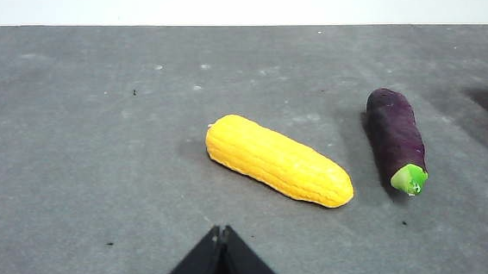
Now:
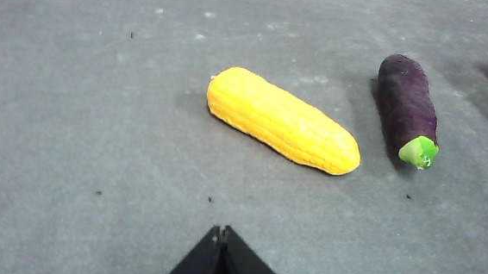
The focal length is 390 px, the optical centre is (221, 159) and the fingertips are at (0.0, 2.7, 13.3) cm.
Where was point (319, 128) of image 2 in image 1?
[311, 165]
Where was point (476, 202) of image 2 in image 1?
[470, 222]
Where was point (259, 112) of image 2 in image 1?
[255, 154]
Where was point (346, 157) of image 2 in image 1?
[339, 190]
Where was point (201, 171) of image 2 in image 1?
[204, 215]
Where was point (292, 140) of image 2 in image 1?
[288, 178]
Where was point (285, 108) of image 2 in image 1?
[279, 149]
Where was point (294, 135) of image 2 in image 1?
[289, 173]
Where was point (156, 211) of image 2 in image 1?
[164, 257]
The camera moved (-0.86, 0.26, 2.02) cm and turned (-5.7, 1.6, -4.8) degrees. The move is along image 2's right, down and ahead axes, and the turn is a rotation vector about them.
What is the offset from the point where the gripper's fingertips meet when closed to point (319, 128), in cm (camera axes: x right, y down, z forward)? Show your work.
Same point in image 1: (311, 165)
Lens distortion: small
With the camera's turn undone = (311, 165) rotated by (5.7, -1.6, 4.8) degrees = (301, 133)
Shift in x = 301 - 319 = -18 px
Pixels from centre = 301 - 221 = 80 px
Depth = (focal length * move right - pixels from centre * move ahead) / shift = (390 * (-0.86) - 80 * 2.02) / (-18) = (-335.4 - 161.6) / (-18) = -497 / (-18) = 27.6 cm
Right of the camera = (x - centre x) * depth / focal length = (319 - 221) * 27.6 / 390 = 6.9 cm
Down from the camera = (y - centre y) * depth / focal length = (128 - 159) * 27.6 / 390 = -2.2 cm
Offset = (right, down, depth) - fingertips = (6.9, -2.2, 27.6) - (0.0, 2.7, 13.3) = (6.9, -4.9, 14.3) cm
Between the fingers? no
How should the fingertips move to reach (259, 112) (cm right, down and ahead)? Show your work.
Same point in image 1: (255, 154)
Lens distortion: small
With the camera's turn undone = (255, 154) rotated by (5.7, -1.6, 4.8) degrees = (246, 118)
Shift in x = 246 - 259 = -13 px
Pixels from centre = 246 - 221 = 25 px
Depth = (focal length * move right - pixels from centre * move ahead) / shift = (390 * (-0.86) - 25 * 2.02) / (-13) = (-335.4 - 50.5) / (-13) = -385.9 / (-13) = 29.7 cm
Right of the camera = (x - centre x) * depth / focal length = (259 - 221) * 29.7 / 390 = 2.9 cm
Down from the camera = (y - centre y) * depth / focal length = (112 - 159) * 29.7 / 390 = -3.6 cm
Offset = (right, down, depth) - fingertips = (2.9, -3.6, 29.7) - (0.0, 2.7, 13.3) = (2.9, -6.3, 16.4) cm
Between the fingers? no
